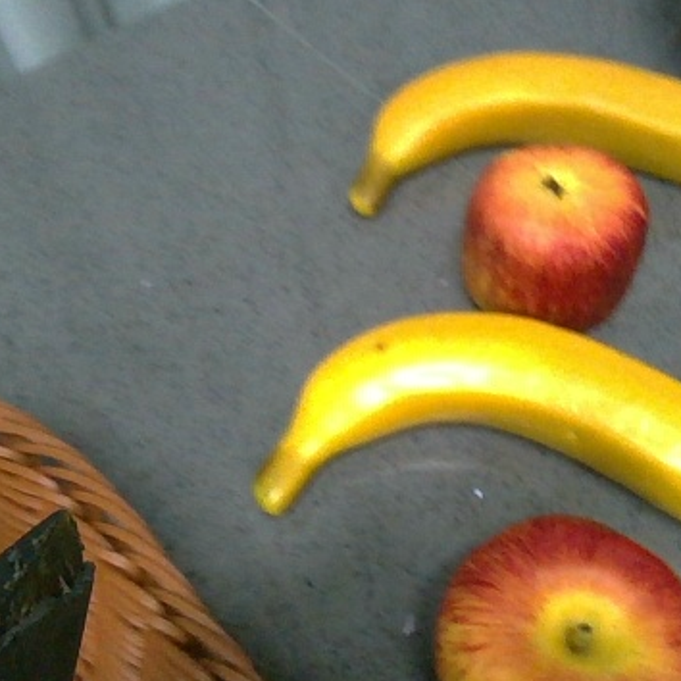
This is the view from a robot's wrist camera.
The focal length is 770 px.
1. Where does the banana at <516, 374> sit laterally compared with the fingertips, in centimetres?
right 5.9
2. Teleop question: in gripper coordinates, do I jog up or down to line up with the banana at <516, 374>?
down
